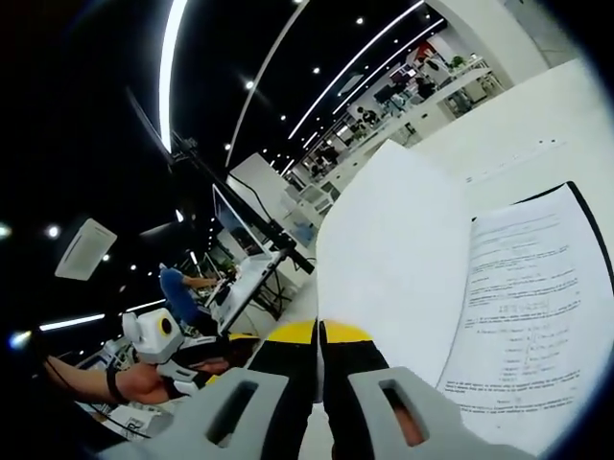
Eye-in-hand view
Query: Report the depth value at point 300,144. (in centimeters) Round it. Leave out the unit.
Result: 553
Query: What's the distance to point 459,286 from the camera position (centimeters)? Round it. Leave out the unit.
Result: 19
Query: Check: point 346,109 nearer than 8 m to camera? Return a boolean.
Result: True
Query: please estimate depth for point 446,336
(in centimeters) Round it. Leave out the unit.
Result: 15
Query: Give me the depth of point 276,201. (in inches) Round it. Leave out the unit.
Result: 178
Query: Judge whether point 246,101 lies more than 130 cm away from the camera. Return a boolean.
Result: True
